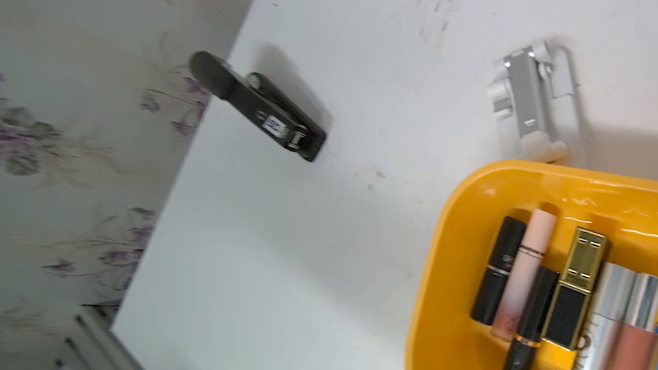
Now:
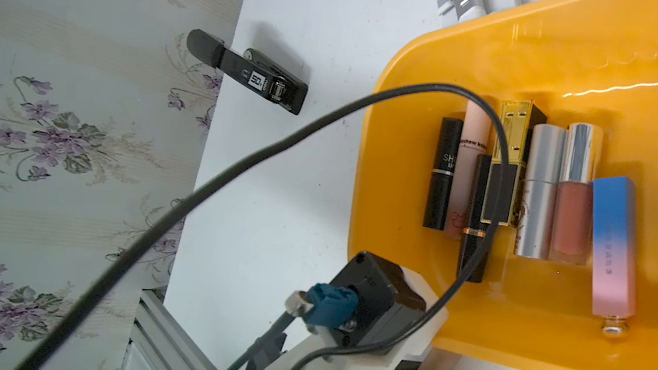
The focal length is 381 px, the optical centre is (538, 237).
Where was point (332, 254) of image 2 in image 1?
[345, 324]
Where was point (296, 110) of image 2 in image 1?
[311, 157]
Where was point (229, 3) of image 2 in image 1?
[226, 6]
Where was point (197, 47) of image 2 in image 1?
[203, 73]
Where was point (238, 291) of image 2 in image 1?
[219, 336]
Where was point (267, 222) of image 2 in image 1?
[263, 270]
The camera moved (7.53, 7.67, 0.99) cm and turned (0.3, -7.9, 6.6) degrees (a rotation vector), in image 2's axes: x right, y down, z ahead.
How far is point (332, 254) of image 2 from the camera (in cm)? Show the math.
Match in image 1: (345, 324)
Lens distortion: small
With the camera's turn undone = (345, 324) rotated by (-0.3, 7.9, -6.6) degrees = (417, 339)
Disparity in x = 417 - 332 = 85 px
Pixels from centre = 417 - 538 = -121 px
Depth = (focal length * move right - pixels from centre * move ahead) / disparity = (381 * 7.53 - (-121) * 0.99) / 85 = (2868.93 - (-119.79)) / 85 = 2988.72 / 85 = 35.2 cm
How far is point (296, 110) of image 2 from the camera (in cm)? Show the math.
Match in image 1: (311, 157)
Lens distortion: small, but non-square pixels can throw off triangulation
Depth by eye ~ 40.0 cm
